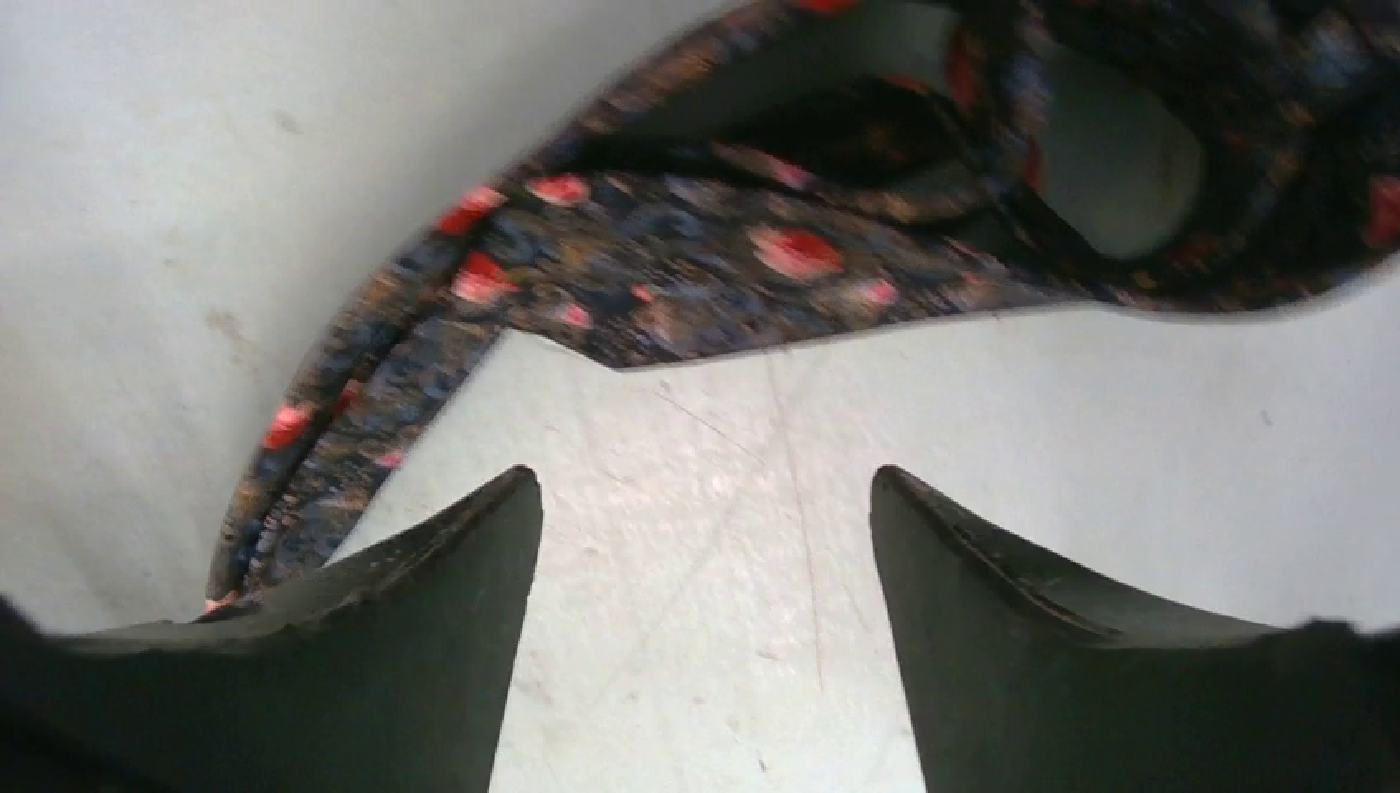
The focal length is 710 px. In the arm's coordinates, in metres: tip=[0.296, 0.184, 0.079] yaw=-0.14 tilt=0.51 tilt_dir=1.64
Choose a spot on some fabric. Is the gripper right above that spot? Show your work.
Fabric: pixel (657, 248)
Where the gripper would land: (733, 364)
Error right in the picture ≈ -0.016 m
Error up in the picture ≈ 0.041 m
Picture right, in the arm's axes = (cos(yaw), sin(yaw)) = (cos(-0.14), sin(-0.14)) = (0.990, -0.140)
Picture up, in the arm's axes = (-sin(yaw), cos(yaw)) = (0.140, 0.990)
Move = error right × picture right + error up × picture up = -0.016 × (0.990, -0.140) + 0.041 × (0.140, 0.990) = (-0.010, 0.043) m
New position = tip + move = (0.296, 0.184) + (-0.010, 0.043) = (0.286, 0.227) m
Distance to move = √((-0.010)² + 0.043²) = 0.044 m
Lined up (within 0.02 m)? 0.044 ≥ 0.02, so no
